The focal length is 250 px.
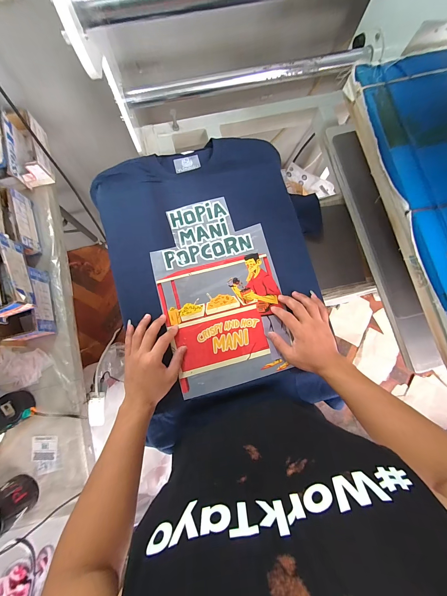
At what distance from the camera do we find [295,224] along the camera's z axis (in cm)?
55.4

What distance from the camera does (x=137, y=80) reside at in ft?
2.138

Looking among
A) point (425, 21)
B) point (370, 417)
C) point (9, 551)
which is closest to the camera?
point (370, 417)

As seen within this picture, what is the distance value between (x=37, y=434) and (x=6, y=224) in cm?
50.4

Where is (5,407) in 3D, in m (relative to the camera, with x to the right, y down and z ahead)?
(-0.486, 0.245, 0.550)

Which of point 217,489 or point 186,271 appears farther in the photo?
point 186,271

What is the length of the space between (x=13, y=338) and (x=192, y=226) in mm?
475

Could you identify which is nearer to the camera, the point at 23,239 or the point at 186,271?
the point at 186,271

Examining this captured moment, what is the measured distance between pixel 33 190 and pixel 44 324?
384 millimetres

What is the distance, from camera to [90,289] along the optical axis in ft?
4.899

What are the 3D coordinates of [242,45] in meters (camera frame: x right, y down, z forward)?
(0.051, -0.682, 0.668)

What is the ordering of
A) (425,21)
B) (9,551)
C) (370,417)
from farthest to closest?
(9,551) > (425,21) > (370,417)

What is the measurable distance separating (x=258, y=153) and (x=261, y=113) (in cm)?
24.9

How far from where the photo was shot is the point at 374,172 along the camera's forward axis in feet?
1.593

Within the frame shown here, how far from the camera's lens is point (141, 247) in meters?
0.524

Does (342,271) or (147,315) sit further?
(342,271)

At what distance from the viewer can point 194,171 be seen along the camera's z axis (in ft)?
1.901

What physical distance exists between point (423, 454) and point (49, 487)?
0.751m

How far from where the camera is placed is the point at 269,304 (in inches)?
20.34

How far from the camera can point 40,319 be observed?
570 mm

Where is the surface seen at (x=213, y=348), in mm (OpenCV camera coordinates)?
(-19, 103, 498)

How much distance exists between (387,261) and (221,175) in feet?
1.401

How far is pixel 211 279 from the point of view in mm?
522
